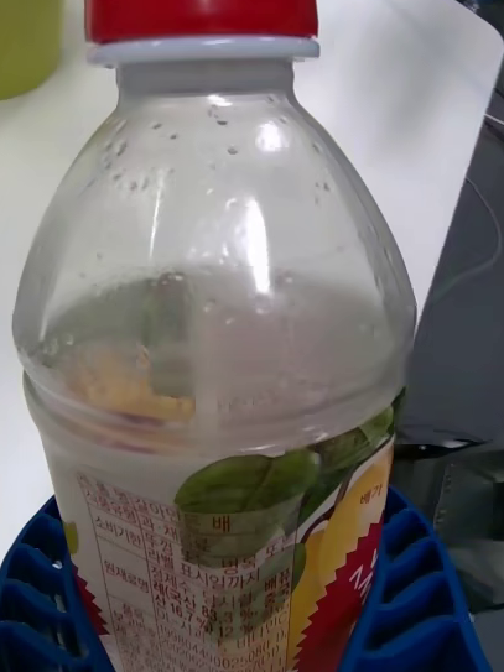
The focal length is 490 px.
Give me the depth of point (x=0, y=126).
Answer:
16.2 in
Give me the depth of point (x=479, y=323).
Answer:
66.4 in
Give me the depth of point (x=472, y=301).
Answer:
67.1 in
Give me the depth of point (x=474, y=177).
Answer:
75.0 in
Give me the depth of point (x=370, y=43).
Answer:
23.9 in
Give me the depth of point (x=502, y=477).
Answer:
19.3 in
